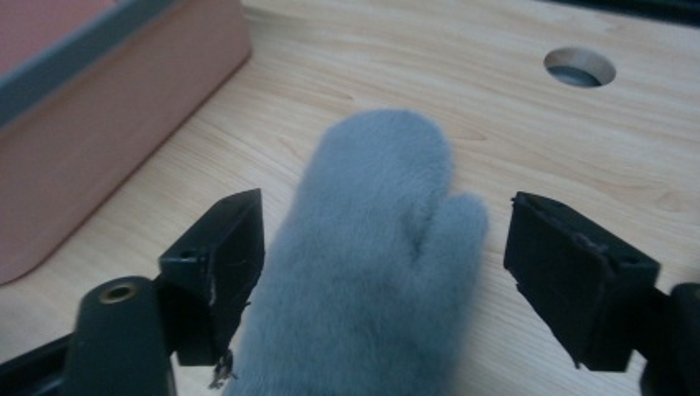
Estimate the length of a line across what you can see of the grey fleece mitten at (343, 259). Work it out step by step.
Real size ≈ 9.1 cm
Edges: (275, 241), (469, 294)
Size in pixels = sqrt((469 - 275)^2 + (294 - 241)^2) = 201 px
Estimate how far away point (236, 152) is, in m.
0.24
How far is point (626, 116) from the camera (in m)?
0.24
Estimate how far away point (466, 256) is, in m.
0.16
